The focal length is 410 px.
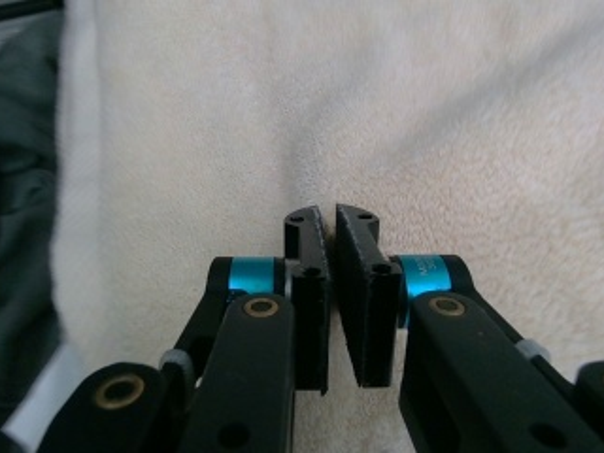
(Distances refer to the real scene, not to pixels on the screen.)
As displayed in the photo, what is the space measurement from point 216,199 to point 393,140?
0.236 ft

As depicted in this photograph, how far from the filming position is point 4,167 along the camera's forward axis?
26.4 centimetres

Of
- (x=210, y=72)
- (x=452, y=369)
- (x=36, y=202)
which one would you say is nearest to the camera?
(x=452, y=369)

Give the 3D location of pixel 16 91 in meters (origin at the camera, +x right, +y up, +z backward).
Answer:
(-0.199, 0.094, -0.275)

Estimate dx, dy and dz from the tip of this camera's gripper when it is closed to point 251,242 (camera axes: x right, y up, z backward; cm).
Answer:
(-2.1, 0.1, -2.9)

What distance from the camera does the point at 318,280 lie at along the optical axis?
80 millimetres

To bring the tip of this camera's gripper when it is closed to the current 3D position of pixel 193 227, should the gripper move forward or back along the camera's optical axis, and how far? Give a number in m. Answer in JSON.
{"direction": "forward", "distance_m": 0.037}

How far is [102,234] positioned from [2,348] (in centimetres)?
9.6

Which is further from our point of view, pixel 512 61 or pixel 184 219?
pixel 512 61

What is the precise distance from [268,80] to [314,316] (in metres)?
0.128

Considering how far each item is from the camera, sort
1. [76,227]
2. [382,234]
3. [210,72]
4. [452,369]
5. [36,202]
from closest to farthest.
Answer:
[452,369]
[382,234]
[76,227]
[210,72]
[36,202]

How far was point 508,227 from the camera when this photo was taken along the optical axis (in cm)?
14.2

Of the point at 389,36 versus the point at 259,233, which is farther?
the point at 389,36

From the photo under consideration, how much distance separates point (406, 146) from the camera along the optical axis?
0.159 meters

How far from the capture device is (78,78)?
19.0 centimetres

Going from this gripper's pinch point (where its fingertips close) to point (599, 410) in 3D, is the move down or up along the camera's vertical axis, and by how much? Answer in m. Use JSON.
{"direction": "down", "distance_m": 0.018}

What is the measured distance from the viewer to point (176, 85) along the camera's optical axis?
0.584 feet

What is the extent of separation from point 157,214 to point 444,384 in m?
0.125

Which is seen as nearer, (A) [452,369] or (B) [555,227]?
(A) [452,369]

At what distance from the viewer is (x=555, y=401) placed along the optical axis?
0.052 meters

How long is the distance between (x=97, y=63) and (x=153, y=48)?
0.093 feet

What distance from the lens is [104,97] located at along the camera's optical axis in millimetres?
179

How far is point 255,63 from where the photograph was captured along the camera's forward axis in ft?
0.596

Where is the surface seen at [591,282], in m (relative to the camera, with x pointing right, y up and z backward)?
(0.091, -0.018, -0.133)

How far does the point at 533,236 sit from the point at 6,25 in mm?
1600

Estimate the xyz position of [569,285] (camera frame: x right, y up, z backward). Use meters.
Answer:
(0.084, -0.019, -0.132)

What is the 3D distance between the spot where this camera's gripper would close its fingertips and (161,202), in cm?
7.6
